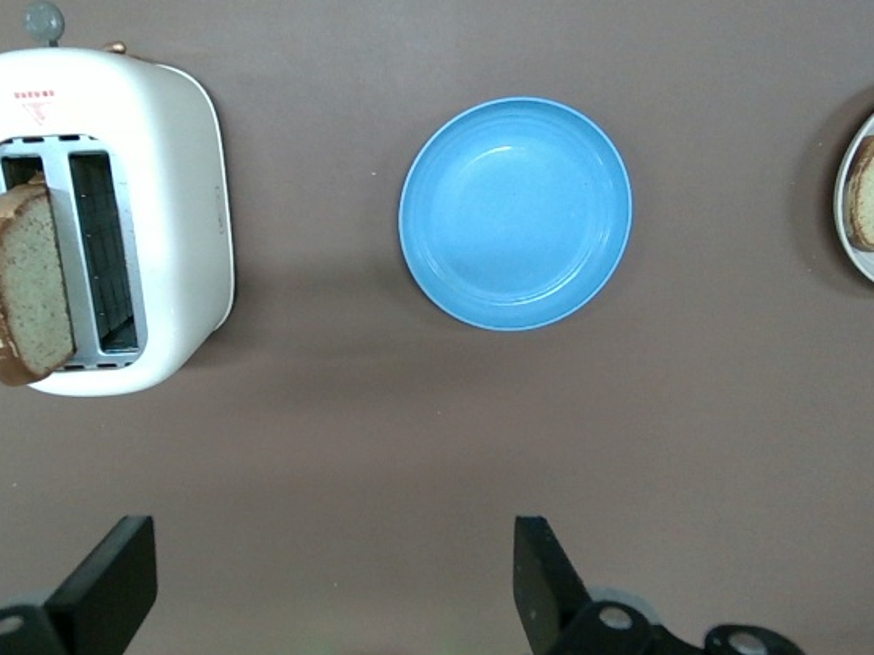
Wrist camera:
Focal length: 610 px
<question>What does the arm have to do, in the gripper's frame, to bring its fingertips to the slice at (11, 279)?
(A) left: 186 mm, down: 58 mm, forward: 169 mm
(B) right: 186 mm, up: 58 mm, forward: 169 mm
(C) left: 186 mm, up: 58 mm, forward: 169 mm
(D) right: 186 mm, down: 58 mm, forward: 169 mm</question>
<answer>C</answer>
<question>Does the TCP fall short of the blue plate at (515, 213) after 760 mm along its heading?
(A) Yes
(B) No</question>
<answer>B</answer>
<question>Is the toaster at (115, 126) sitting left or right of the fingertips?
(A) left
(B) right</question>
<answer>A</answer>
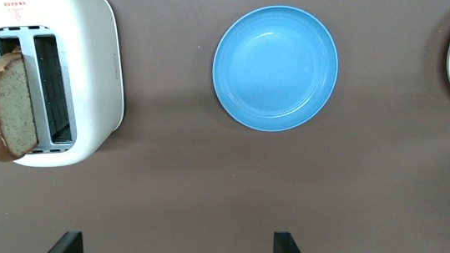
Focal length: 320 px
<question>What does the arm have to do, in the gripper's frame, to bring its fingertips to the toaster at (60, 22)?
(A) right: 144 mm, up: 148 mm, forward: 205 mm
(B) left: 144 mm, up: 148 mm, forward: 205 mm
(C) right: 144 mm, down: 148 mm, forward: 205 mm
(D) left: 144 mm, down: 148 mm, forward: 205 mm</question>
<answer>B</answer>
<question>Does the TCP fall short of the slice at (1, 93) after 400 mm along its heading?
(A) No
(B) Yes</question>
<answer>A</answer>
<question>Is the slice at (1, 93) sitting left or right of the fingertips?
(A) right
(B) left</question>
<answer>B</answer>
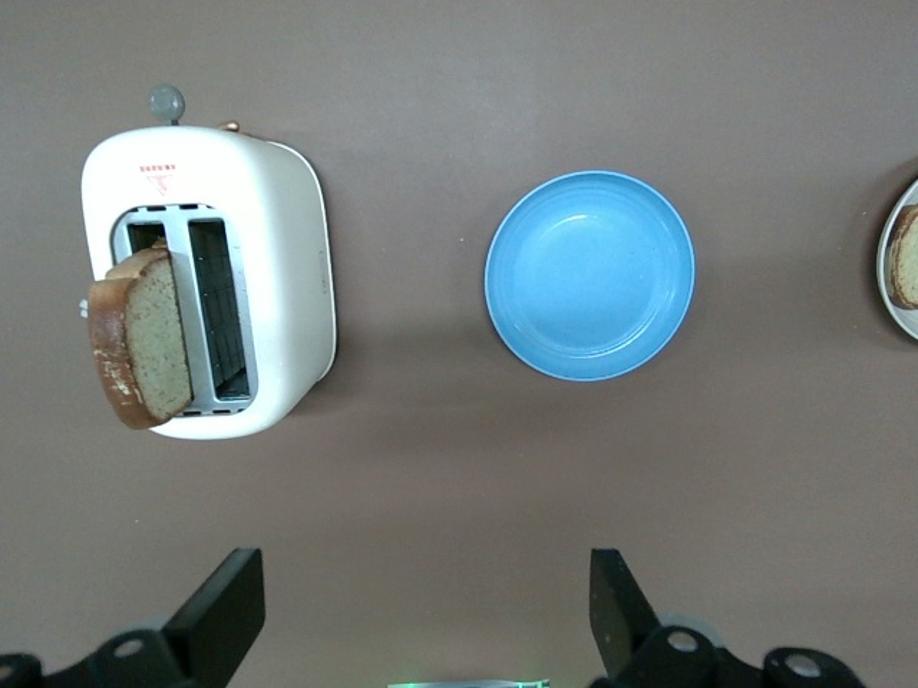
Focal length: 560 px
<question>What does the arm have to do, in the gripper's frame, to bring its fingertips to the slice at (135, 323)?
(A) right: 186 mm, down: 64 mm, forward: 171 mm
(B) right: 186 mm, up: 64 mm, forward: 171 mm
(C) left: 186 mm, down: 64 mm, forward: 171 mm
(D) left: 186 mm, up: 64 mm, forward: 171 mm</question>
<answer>D</answer>
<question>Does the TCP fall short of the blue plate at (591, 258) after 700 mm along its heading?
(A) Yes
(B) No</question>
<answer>B</answer>
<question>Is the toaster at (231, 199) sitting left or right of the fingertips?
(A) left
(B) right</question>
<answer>A</answer>
